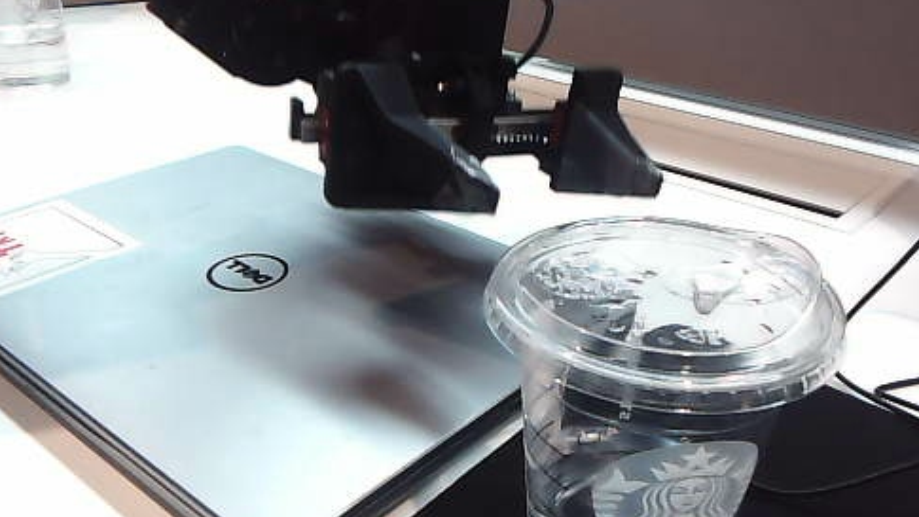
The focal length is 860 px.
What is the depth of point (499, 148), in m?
0.422
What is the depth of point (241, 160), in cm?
56.9
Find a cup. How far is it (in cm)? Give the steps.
Pixel: (656, 419)
Edge pixels: (524, 444), (819, 388)
Apparent span = sqrt((819 - 524)**2 + (444 - 388)**2) = 300 px
True span ~ 8.1 cm
Depth = focal length * true span / apparent span = 860 * 8.1 / 300 = 23.2 cm
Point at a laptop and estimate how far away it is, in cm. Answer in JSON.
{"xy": [213, 362], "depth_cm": 36.5}
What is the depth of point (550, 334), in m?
0.220
